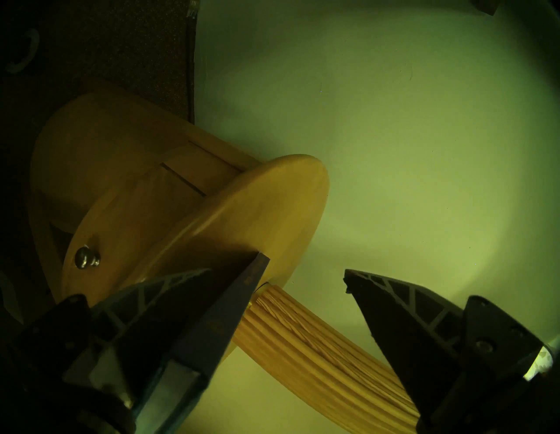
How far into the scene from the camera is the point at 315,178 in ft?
0.953

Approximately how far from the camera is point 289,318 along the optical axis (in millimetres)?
315

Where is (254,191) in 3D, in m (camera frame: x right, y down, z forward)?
(-0.020, -0.020, 0.173)

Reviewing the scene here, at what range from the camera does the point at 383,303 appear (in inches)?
3.14

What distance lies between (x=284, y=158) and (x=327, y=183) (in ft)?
0.564

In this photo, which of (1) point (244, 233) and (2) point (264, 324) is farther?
(2) point (264, 324)

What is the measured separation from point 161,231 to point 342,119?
1.481ft

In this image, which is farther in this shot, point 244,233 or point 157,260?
point 244,233

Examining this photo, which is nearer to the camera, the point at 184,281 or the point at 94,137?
the point at 184,281

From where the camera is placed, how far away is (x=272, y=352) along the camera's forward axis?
29.2cm

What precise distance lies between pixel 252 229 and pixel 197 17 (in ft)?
2.518

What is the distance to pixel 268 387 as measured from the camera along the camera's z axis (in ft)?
2.971

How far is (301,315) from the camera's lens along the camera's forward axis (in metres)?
0.325

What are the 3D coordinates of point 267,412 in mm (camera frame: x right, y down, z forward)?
(-49, 881, 822)

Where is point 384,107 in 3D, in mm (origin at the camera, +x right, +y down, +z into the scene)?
(216, -220, 405)

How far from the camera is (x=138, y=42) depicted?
18.80 inches

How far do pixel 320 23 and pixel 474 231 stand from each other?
551 mm

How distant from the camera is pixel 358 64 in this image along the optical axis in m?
0.395

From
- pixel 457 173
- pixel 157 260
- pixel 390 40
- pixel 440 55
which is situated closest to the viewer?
pixel 157 260

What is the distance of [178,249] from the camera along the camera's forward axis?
134mm

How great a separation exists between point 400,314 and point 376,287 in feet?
0.054

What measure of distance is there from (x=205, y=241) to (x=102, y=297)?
0.100 meters

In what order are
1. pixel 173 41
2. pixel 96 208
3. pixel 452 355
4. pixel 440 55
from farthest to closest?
pixel 173 41 → pixel 440 55 → pixel 96 208 → pixel 452 355
